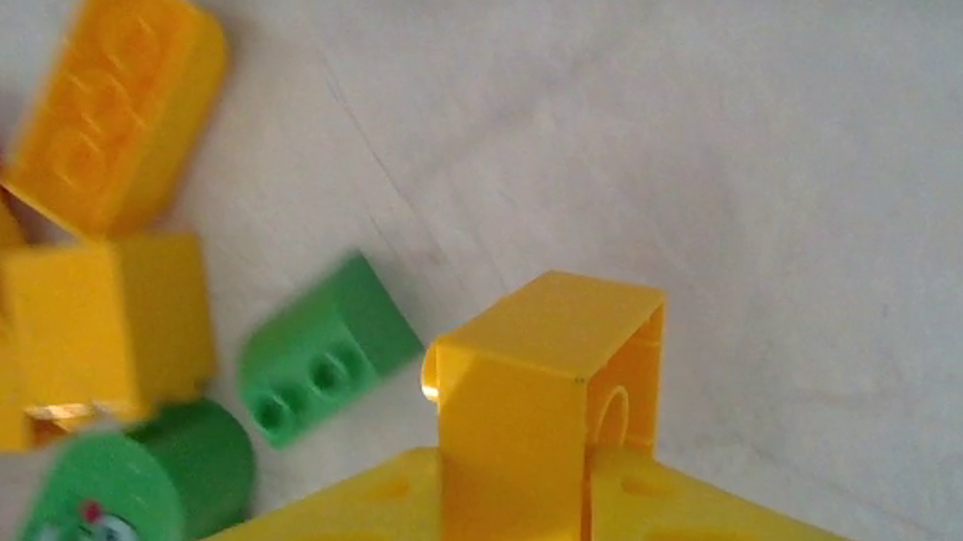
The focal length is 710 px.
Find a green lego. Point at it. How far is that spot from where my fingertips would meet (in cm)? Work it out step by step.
Where the fingertips would meet: at (515, 489), depth ≈ 9.3 cm
Green lego: at (324, 350), depth ≈ 15.1 cm
Forward = object depth - fingertip depth = 15.1 - 9.3 = 5.8 cm
Right of the fingertips ≈ -4.0 cm
Down from the fingertips ≈ -0.8 cm
Distance = sqrt(forward^2 + right^2 + down^2) = sqrt(5.8^2 + (-4.0)^2 + (-0.8)^2) = 7.1 cm
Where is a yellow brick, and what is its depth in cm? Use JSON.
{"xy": [120, 114], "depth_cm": 17.0}
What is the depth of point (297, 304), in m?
0.171
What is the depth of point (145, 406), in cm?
16.3
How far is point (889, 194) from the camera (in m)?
0.152
